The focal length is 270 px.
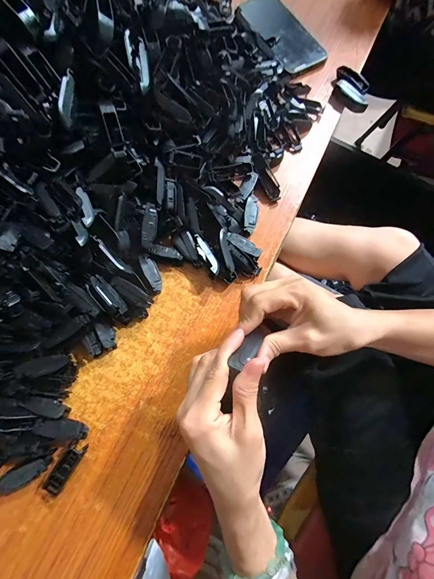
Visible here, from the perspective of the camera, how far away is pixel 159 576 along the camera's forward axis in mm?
484

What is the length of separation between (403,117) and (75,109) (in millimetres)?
772

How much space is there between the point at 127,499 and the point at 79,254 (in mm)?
248

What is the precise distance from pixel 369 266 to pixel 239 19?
17.10 inches

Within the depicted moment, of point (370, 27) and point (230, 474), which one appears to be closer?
point (230, 474)

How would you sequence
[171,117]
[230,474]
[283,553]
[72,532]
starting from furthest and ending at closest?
[171,117]
[72,532]
[283,553]
[230,474]

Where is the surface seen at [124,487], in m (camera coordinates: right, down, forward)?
(-0.090, 0.193, 0.268)

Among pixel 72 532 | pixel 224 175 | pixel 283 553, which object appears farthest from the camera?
pixel 224 175

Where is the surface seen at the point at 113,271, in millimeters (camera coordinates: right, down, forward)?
(-112, -19, 296)

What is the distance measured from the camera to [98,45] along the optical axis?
0.872ft

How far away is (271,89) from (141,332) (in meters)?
0.371

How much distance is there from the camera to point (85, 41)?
0.260 m

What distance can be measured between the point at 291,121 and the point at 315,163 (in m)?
0.063

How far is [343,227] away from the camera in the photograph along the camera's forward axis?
43.1 centimetres

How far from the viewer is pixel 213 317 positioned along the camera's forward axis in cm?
31.8

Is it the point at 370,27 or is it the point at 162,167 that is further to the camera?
the point at 370,27

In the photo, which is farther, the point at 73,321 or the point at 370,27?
the point at 370,27

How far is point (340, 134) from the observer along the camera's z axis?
1195 millimetres

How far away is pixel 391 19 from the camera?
1.569 ft

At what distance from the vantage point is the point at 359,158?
0.746m

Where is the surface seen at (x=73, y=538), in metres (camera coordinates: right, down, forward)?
(-0.133, 0.231, 0.254)

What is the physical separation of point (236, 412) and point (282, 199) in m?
0.274

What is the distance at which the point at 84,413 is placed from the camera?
0.286 m
